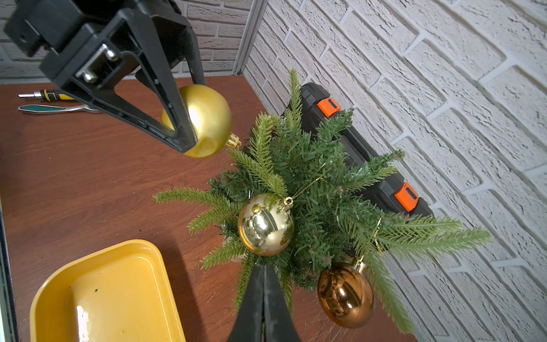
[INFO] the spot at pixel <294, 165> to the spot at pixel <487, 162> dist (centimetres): 46.6
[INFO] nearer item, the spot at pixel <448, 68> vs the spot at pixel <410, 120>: spot at pixel <448, 68>
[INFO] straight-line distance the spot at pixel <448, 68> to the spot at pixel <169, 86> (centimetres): 54.2
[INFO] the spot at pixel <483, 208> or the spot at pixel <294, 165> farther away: spot at pixel <483, 208>
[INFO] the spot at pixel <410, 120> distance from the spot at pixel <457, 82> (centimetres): 10.2
